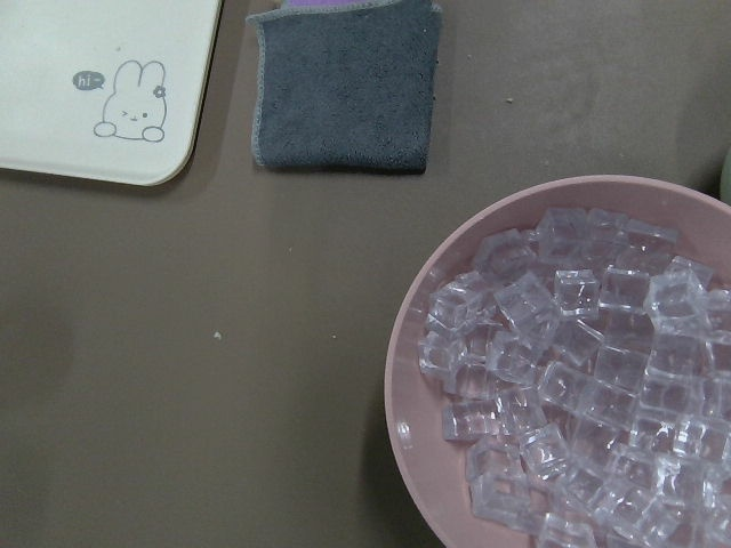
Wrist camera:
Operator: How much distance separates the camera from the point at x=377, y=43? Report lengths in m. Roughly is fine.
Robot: 0.37m
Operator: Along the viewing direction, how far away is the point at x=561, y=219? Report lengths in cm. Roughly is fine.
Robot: 27cm
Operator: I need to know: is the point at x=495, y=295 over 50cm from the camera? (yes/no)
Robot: no
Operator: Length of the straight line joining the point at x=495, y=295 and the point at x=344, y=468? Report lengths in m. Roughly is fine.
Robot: 0.16m
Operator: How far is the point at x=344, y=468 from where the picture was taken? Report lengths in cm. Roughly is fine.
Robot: 35cm
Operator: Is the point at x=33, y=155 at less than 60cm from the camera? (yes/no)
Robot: yes
